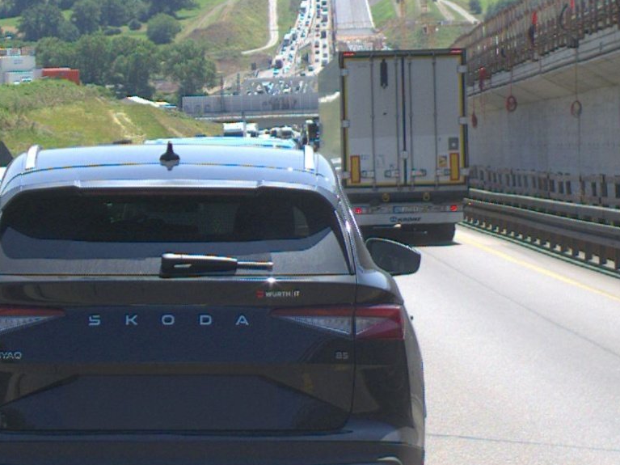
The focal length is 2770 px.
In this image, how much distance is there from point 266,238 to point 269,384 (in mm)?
514

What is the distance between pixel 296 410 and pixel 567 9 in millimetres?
67250

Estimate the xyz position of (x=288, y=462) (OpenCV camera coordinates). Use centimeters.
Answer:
(-7, 73, 887)

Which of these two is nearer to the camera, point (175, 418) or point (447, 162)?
point (175, 418)

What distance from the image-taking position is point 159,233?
29.6 ft

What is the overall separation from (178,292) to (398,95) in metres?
47.6

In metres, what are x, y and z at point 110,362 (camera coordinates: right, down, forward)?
(-0.64, 0.42, 8.88)

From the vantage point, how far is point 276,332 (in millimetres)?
8930

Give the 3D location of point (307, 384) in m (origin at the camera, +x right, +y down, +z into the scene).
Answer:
(-0.01, 0.49, 8.96)

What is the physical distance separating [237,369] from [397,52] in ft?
156

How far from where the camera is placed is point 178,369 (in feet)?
29.1

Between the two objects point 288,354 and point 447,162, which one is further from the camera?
point 447,162

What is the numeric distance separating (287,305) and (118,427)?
0.68 metres

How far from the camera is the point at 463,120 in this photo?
56390 mm

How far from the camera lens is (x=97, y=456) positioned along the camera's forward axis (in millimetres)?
8970

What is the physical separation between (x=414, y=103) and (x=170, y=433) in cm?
4767

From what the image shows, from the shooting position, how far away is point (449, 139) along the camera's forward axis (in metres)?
56.4

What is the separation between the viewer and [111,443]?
8879 mm

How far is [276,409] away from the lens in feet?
29.3

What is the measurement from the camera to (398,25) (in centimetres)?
5607
